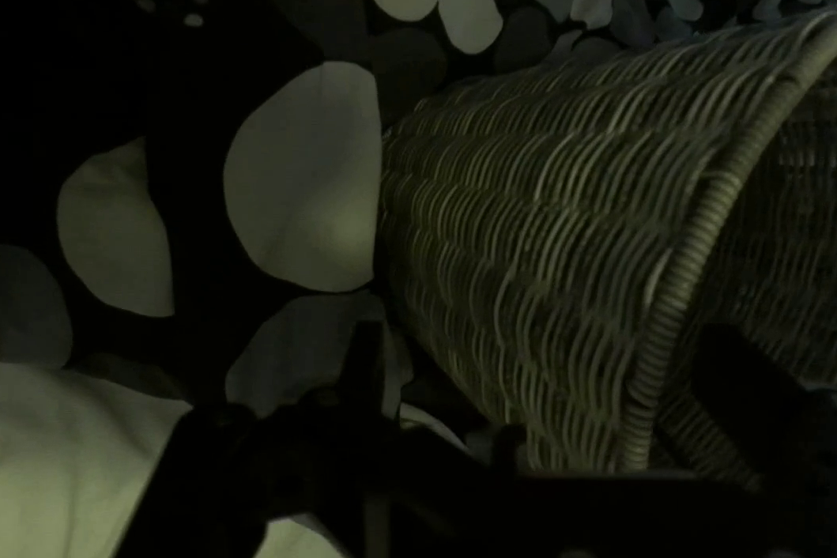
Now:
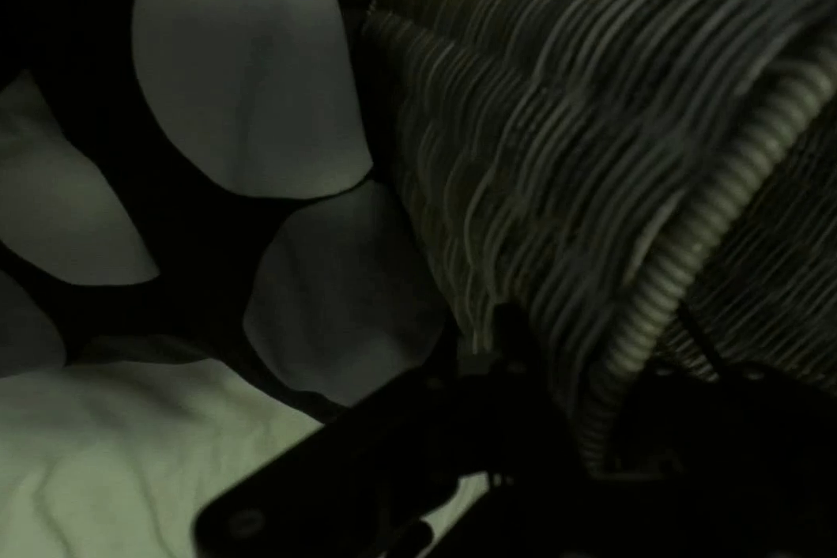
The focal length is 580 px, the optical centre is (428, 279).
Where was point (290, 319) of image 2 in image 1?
[266, 382]
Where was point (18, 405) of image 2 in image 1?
[3, 391]
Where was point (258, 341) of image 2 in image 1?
[232, 393]
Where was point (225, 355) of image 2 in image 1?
[199, 398]
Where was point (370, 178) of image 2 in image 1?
[367, 288]
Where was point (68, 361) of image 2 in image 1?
[67, 364]
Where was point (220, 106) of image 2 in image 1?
[274, 205]
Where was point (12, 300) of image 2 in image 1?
[49, 301]
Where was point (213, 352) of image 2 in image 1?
[187, 393]
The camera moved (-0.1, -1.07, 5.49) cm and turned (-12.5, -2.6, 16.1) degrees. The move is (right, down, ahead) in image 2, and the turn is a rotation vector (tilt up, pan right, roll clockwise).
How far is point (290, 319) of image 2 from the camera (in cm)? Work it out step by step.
Same point in image 1: (266, 382)
Lens distortion: small
With the camera's turn undone = (266, 382) rotated by (12.5, 2.6, -16.1) degrees = (313, 291)
Shift in y = 291 − 319 = -28 px
Pixels from centre = 291 − 279 = 12 px
Depth = (focal length × move down − pixels from centre × move ahead) ÷ shift = (580 × (-1.07) − 12 × 5.49) ÷ (-28) = (-620.6 − 65.88) ÷ (-28) = -686.48 ÷ (-28) = 24.5 cm
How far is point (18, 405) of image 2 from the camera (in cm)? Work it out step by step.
Same point in image 1: (3, 391)
Lens distortion: small
With the camera's turn undone = (3, 391) rotated by (12.5, 2.6, -16.1) degrees = (84, 365)
Shift in x = 84 − 18 = 66 px
Pixels from centre = 84 − 428 = -344 px
Depth = (focal length × move right − pixels from centre × move ahead) ÷ shift = (580 × (-0.1) − (-344) × 5.49) ÷ 66 = (-58 − (-1888.56)) ÷ 66 = 1830.56 ÷ 66 = 27.7 cm
